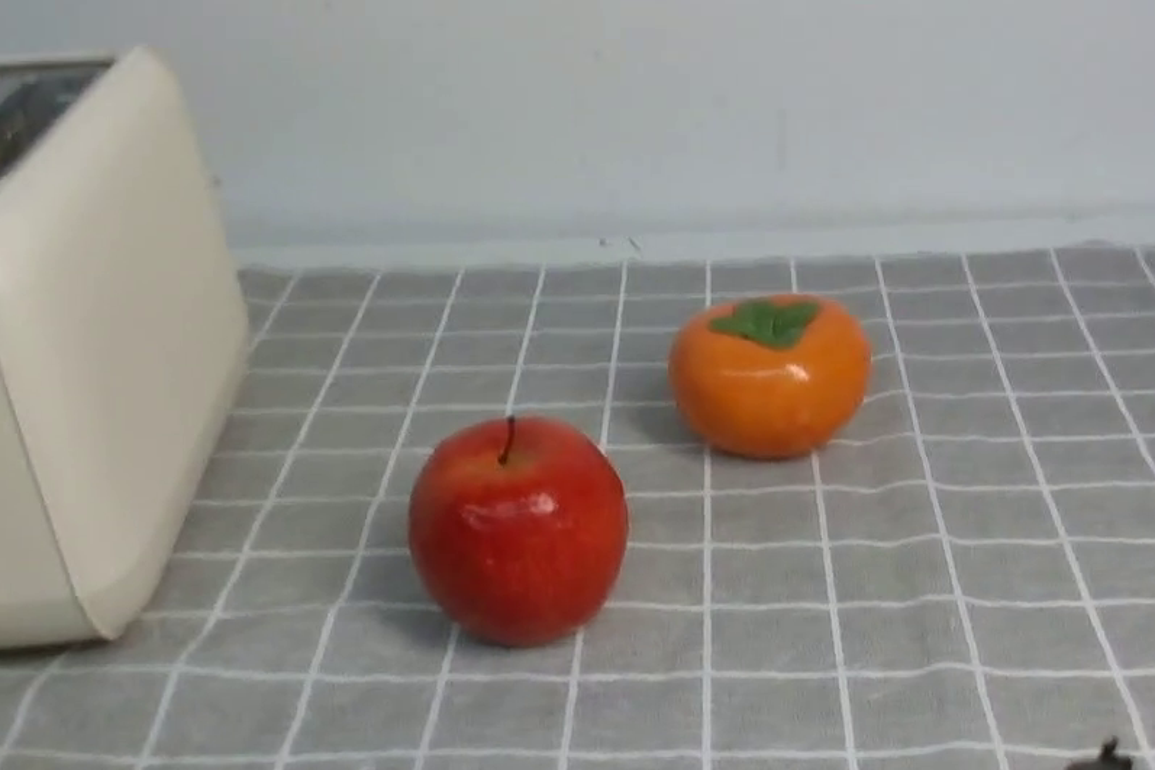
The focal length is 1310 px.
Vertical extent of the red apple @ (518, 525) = 7.2 cm
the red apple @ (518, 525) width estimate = 7.7 cm
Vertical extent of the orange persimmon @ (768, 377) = 6.0 cm
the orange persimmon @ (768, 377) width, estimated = 8.6 cm
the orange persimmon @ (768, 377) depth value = 55.1 cm
